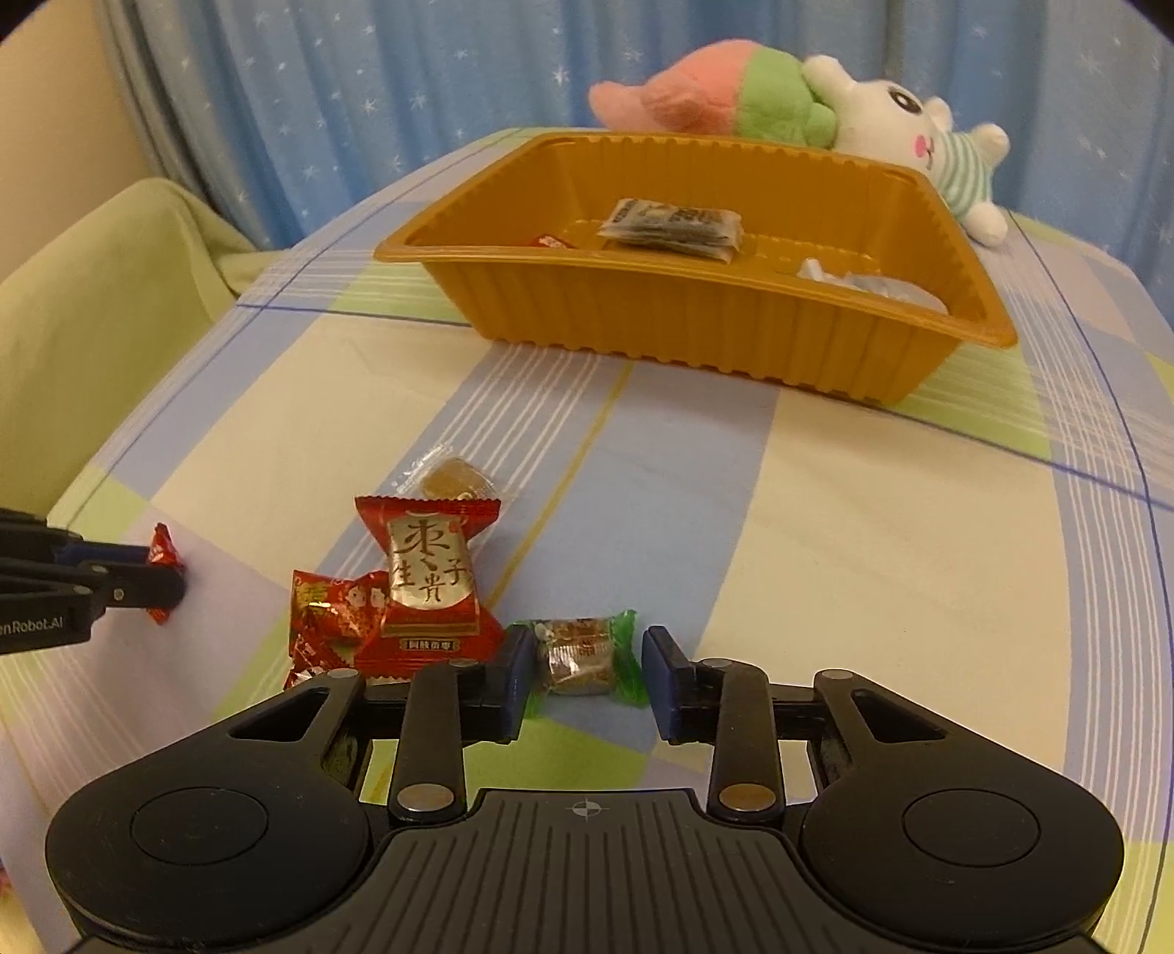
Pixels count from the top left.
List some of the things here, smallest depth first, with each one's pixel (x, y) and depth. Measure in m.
- green candy packet: [588, 656]; 0.159 m
- orange plastic basket: [516, 247]; 0.204 m
- clear plastic snack packet: [440, 473]; 0.215 m
- white plastic packet: [811, 268]; 0.263 m
- white plush toy: [877, 119]; 0.288 m
- clear plastic snack packet: [717, 234]; 0.295 m
- pink green plush toy: [743, 88]; 0.305 m

